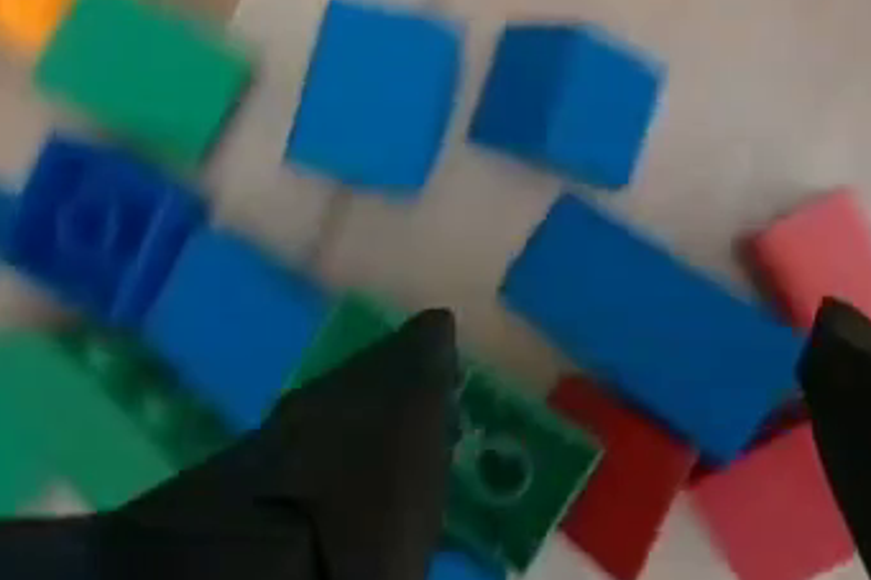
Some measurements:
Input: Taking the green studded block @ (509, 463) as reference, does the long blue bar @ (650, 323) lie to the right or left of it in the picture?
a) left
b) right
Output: b
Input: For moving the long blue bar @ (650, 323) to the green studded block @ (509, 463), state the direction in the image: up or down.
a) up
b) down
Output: b
